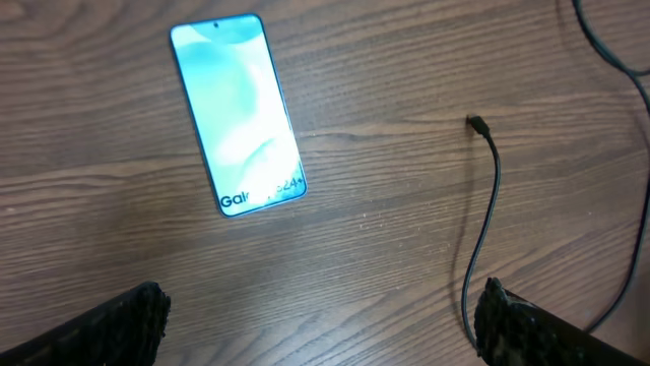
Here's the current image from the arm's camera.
Width-wise, the phone comes in at 0.074 m.
The true length of the phone, not its pixel size, is 0.158 m.
The range from the camera to the phone is 0.269 m.
